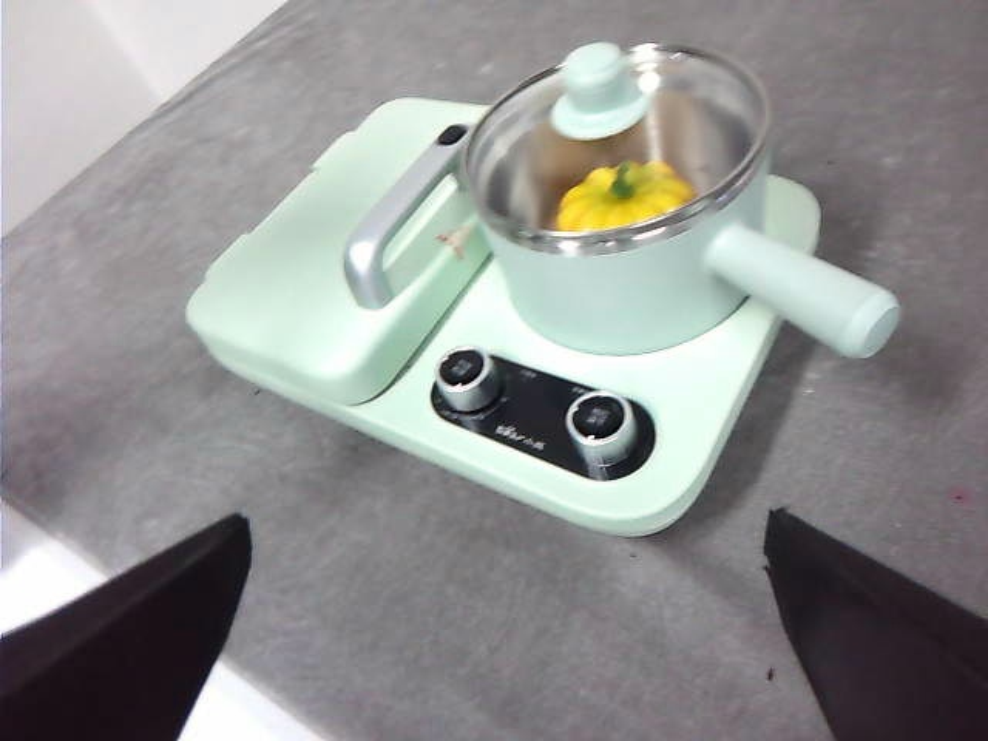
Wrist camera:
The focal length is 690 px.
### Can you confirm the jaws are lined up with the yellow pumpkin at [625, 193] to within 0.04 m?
no

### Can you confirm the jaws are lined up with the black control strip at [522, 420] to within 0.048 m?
no

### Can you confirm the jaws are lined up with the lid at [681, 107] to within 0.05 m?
no

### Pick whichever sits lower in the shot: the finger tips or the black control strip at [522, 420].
the finger tips

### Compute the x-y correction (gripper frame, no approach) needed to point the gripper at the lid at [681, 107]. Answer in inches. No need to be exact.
4 in right and 3 in up

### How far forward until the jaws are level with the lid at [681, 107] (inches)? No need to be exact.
12 in

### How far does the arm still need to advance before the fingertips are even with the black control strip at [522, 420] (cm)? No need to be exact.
23 cm

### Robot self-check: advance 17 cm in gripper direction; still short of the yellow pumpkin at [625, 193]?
yes

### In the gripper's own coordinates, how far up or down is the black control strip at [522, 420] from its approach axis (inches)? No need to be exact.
4 in down

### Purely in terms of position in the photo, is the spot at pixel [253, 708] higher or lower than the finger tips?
lower

